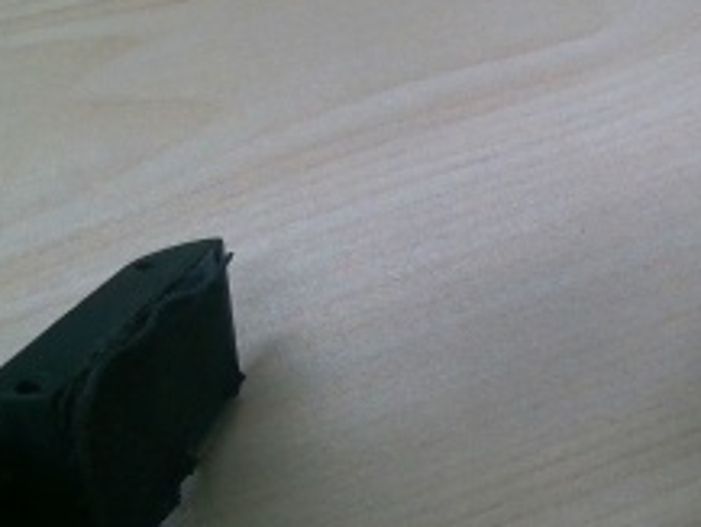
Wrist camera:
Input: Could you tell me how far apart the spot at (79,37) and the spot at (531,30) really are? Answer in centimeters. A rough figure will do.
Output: 9 centimeters
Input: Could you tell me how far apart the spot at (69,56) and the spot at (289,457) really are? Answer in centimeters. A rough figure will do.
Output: 9 centimeters
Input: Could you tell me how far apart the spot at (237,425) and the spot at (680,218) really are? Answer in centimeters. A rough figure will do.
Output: 7 centimeters
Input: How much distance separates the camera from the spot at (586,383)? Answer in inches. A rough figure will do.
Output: 4 inches
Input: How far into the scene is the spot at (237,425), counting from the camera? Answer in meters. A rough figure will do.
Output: 0.10 meters
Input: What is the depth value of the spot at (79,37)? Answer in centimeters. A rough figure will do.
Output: 14 centimeters
